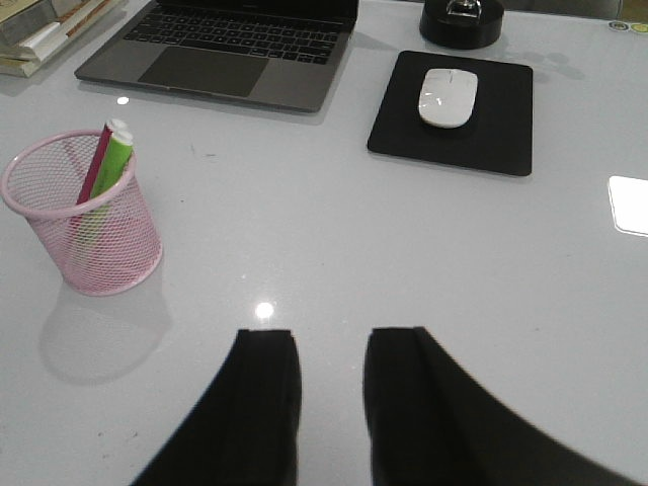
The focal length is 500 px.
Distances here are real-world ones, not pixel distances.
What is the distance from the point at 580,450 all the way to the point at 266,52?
53.6 centimetres

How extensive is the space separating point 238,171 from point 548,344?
316mm

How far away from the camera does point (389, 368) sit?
94mm

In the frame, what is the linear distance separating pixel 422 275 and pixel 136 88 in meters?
0.412

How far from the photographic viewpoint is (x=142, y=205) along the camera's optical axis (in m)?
0.387

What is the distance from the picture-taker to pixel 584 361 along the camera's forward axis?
360 millimetres

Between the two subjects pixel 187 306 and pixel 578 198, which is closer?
pixel 187 306

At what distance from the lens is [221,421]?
0.254 feet

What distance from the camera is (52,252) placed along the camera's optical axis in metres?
0.367

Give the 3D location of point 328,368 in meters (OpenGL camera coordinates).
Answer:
(0.006, -0.098, -0.359)

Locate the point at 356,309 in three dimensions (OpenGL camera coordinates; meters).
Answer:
(0.029, -0.061, -0.391)

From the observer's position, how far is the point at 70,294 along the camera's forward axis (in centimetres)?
40.4

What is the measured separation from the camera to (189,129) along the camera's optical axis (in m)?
0.547

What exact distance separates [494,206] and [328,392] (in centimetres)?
23.6

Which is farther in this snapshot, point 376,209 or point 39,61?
point 39,61

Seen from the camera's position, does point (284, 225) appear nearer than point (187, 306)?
No

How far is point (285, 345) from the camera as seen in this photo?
99mm
